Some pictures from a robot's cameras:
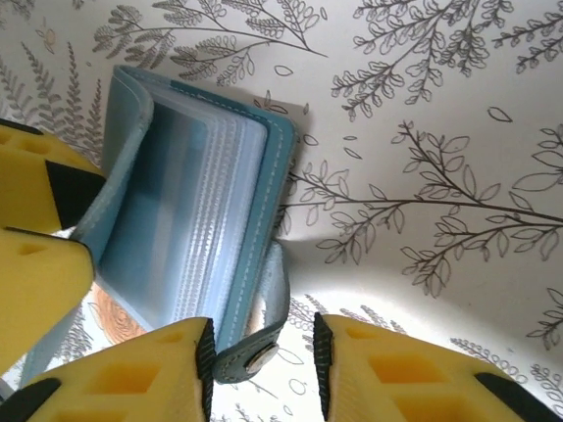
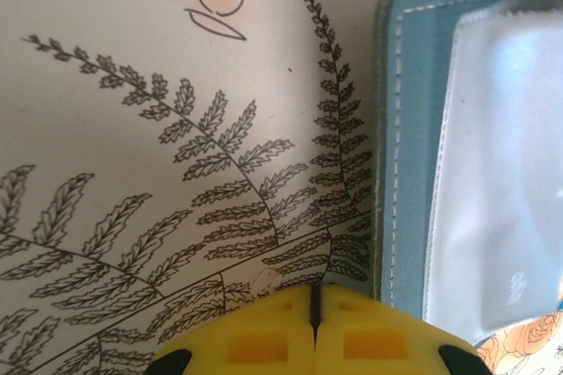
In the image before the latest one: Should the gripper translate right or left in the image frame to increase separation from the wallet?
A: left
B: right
B
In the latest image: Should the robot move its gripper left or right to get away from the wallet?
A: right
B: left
B
